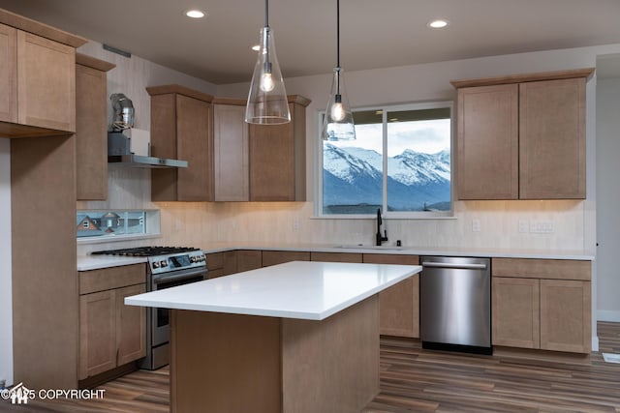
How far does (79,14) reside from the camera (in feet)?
12.5

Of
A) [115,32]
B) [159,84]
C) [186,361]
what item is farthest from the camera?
[159,84]

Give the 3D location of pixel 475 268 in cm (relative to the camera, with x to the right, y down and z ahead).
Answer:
(132, 50, 447)

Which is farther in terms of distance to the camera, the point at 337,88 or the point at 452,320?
the point at 452,320

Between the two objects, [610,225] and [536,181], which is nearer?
[536,181]

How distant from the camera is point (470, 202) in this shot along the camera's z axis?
5.09m

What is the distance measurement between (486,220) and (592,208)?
0.86 meters

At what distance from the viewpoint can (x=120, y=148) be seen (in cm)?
432

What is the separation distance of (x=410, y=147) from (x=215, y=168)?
1.91 metres

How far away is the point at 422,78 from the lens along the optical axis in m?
5.25

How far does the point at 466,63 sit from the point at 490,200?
1.28m

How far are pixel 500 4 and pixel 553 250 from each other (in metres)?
2.15

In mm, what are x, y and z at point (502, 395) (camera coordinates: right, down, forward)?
(1238, 1216, 3590)

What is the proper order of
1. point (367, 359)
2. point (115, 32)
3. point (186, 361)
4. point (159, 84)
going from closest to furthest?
point (186, 361) < point (367, 359) < point (115, 32) < point (159, 84)

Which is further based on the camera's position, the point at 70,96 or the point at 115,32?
the point at 115,32

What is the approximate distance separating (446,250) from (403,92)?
1619mm

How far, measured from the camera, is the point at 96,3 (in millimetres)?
3617

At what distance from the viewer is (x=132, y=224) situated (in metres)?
4.89

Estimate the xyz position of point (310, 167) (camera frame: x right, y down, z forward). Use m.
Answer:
(0.00, -0.40, 5.73)

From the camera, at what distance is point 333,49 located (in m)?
4.75

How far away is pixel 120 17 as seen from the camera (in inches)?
154

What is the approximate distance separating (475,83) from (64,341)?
3.71 metres

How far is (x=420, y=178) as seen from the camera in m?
5.39
